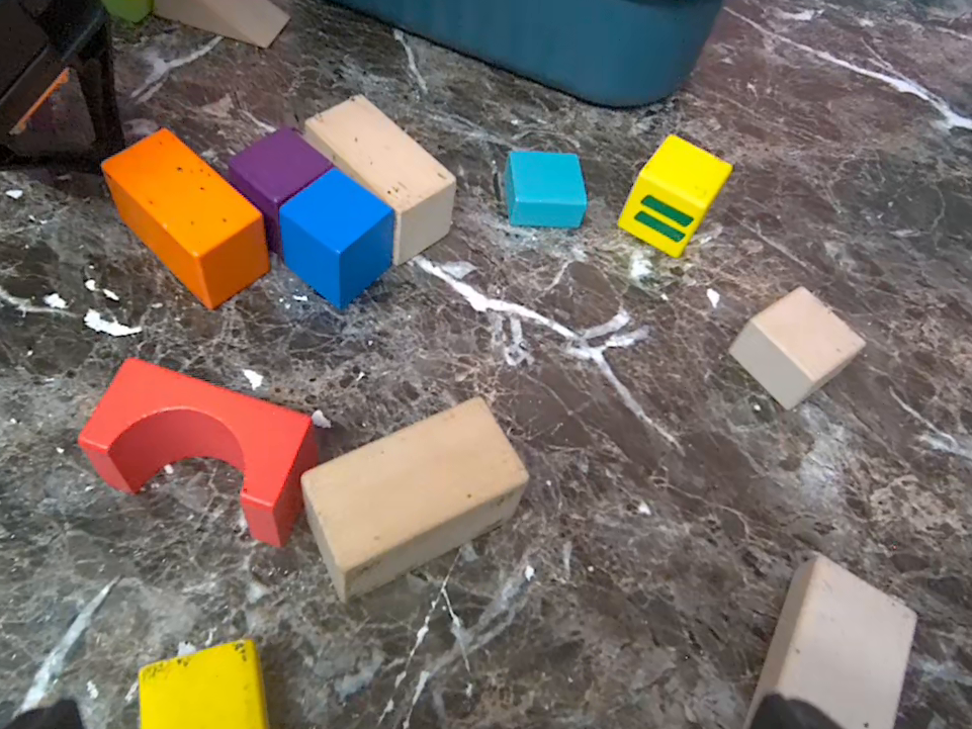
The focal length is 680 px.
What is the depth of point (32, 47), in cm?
20.9
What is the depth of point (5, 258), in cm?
26.2
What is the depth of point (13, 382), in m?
0.234
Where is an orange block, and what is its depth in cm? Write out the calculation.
Location: (201, 226)
Opposite edges: (126, 149), (253, 281)
Size in the image = √((253 − 126)² + (281 − 149)²) = 183 px
Real size ≈ 6.6 cm
Depth = focal length × real size ÷ size in the image = 680 × 6.6 ÷ 183 = 24.5 cm
